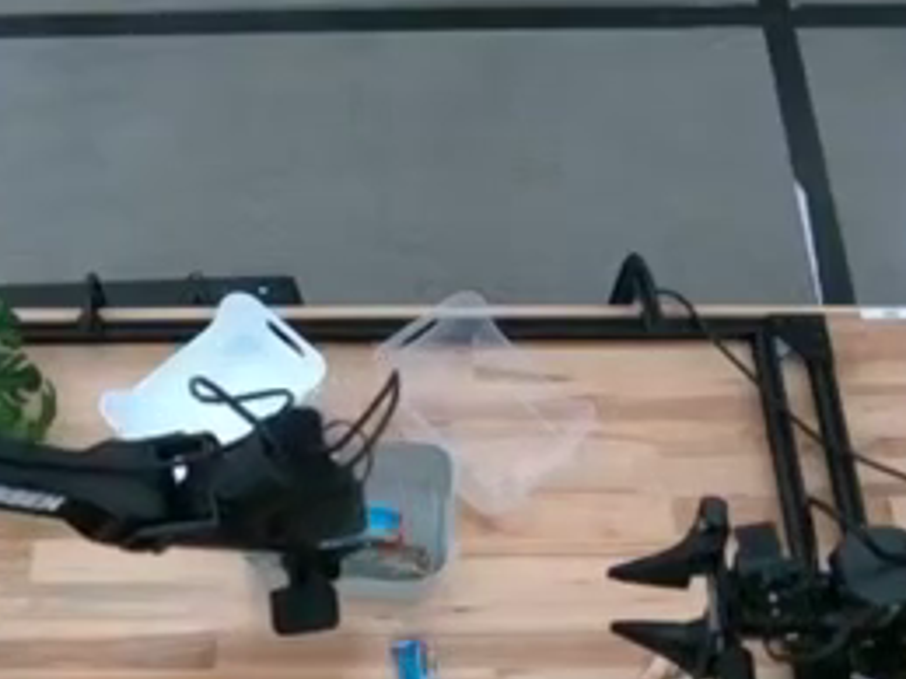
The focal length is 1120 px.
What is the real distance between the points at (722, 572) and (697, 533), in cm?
3.6
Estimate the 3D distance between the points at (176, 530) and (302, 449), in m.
0.11
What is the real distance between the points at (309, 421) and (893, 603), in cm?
46.4
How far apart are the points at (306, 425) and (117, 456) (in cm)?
19.5
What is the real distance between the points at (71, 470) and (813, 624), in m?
0.57
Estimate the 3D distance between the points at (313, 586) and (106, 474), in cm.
21.0
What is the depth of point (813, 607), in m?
0.85
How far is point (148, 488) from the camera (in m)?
0.80
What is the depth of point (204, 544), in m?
0.85
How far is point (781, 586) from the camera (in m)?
0.81
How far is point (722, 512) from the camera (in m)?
0.90
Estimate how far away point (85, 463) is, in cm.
77.9
